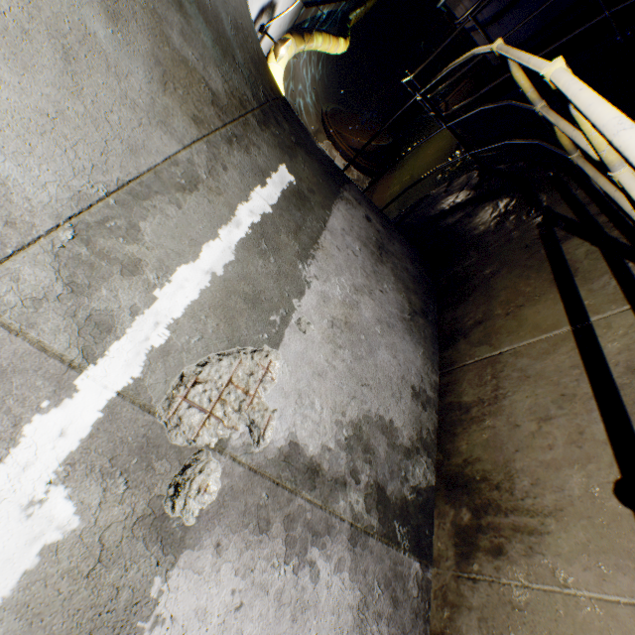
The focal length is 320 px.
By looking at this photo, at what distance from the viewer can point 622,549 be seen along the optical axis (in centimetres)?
117

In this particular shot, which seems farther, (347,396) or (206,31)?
(206,31)

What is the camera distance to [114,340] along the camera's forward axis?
1147mm

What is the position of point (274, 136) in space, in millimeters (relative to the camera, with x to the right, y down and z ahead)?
(-329, -1382, 2424)

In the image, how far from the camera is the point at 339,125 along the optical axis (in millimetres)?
11289

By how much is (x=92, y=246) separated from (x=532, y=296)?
2.55m

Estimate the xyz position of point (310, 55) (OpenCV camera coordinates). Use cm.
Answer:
(-23, -799, 966)

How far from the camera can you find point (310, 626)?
46.8 inches

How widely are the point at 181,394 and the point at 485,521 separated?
158 cm

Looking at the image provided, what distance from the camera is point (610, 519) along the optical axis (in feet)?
4.06

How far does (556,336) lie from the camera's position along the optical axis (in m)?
1.88

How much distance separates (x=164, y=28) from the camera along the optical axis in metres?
1.73

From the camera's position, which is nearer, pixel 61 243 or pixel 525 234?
pixel 61 243

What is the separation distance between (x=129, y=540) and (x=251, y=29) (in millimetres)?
3537

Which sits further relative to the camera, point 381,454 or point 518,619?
point 381,454

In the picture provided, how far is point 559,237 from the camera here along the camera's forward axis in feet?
7.66

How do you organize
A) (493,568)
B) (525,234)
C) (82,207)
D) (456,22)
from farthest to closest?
(456,22) > (525,234) > (493,568) > (82,207)

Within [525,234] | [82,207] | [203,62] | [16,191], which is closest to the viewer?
[16,191]

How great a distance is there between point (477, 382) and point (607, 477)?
2.78ft

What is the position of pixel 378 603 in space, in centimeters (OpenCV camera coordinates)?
(27, 125, 139)

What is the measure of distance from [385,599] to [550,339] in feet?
5.37

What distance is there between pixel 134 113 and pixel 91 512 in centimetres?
163

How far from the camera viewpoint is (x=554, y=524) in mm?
1362
